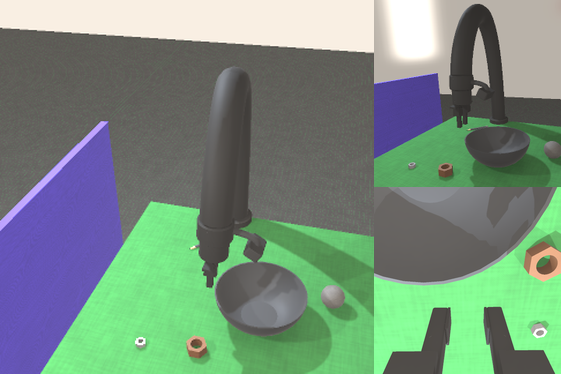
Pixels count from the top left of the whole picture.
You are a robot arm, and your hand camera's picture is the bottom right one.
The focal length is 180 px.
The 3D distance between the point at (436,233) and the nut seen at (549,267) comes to 0.141 metres.
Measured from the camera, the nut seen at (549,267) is 0.221 metres away.
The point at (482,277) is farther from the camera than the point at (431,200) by 0.051 metres.
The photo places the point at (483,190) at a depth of 0.175 metres.
